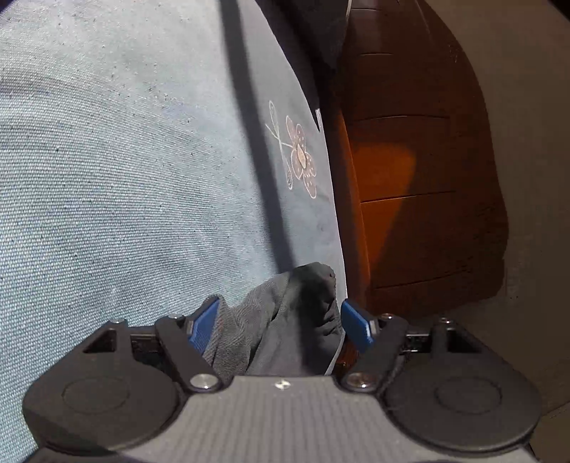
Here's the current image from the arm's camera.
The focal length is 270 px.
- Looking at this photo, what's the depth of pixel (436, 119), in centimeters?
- The depth of pixel (436, 119) is 59.8 cm.
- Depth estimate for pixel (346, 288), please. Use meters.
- From the viewpoint of this photo, pixel (346, 288) is 0.636 m away.
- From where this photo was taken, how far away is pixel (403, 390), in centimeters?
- Relative to the camera, pixel (403, 390) sits at a depth of 4.9 cm.
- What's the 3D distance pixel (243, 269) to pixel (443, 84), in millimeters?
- From pixel (243, 269) to pixel (443, 84) it is 815 mm.
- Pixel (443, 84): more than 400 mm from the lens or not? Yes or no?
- yes
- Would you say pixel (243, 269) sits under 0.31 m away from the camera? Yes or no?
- yes
